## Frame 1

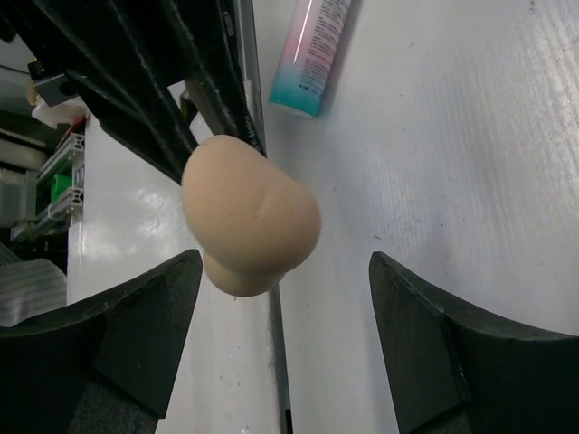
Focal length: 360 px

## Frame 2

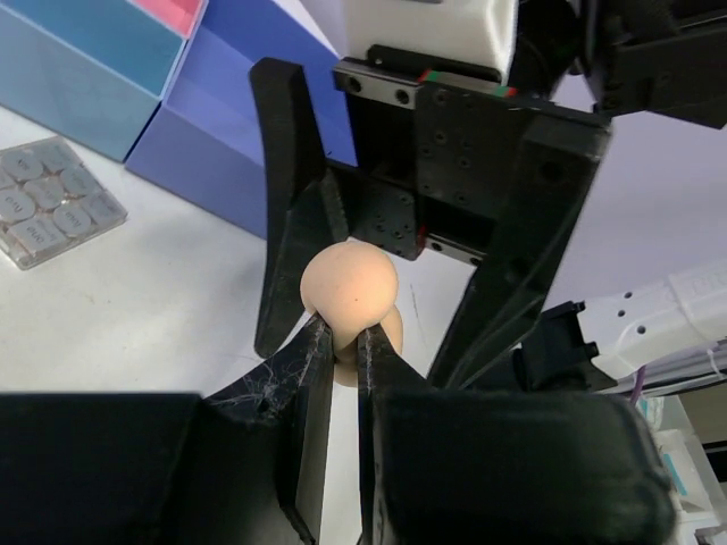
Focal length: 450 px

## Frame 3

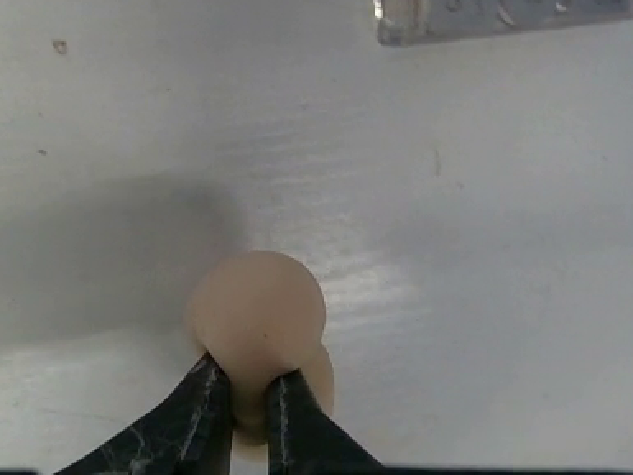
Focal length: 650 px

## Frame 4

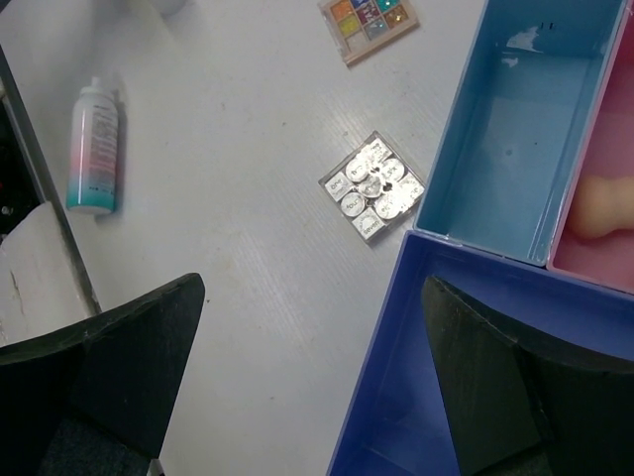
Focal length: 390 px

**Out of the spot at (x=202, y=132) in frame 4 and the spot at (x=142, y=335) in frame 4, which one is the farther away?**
spot at (x=202, y=132) in frame 4

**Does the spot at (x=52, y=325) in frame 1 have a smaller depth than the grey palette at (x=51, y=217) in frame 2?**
yes

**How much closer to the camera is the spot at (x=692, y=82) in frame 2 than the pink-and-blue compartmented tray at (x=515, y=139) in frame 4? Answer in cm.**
10.5

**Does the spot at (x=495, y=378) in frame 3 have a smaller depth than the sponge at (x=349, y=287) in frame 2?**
no

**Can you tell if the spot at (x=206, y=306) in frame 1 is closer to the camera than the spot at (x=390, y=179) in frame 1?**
no

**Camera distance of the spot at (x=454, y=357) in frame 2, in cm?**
15.9

